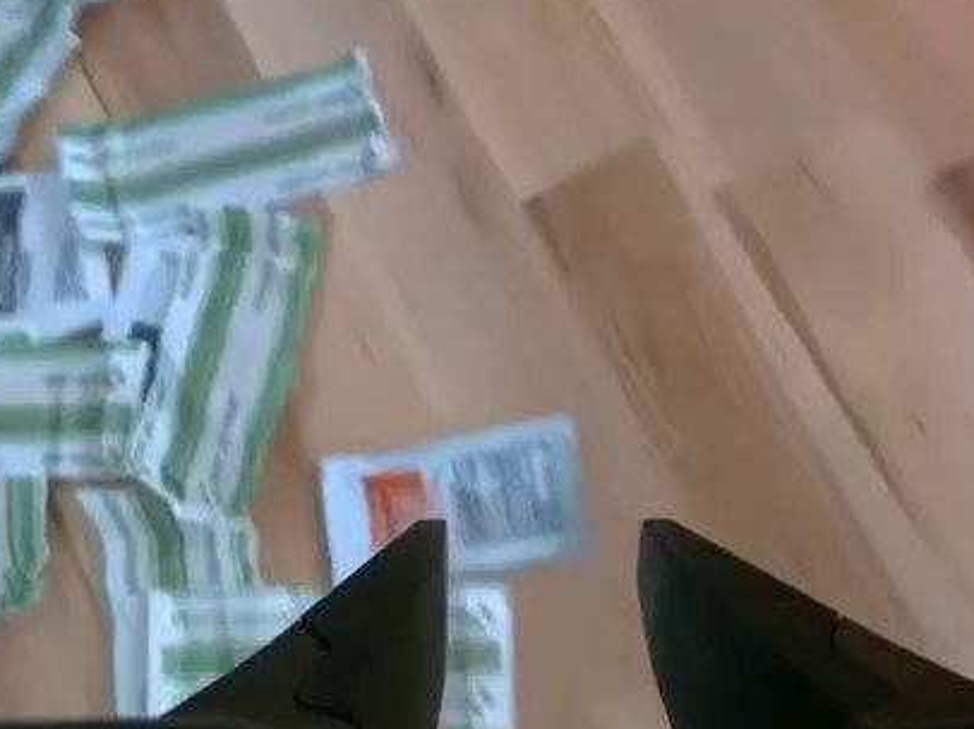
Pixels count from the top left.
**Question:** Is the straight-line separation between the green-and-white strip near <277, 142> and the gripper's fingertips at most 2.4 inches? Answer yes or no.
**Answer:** No

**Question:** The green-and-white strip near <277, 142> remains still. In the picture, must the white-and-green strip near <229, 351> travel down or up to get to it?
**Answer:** Up

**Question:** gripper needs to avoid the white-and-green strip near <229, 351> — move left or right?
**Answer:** Right

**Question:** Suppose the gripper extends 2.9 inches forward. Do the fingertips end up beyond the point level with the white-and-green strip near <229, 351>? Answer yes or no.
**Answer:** No

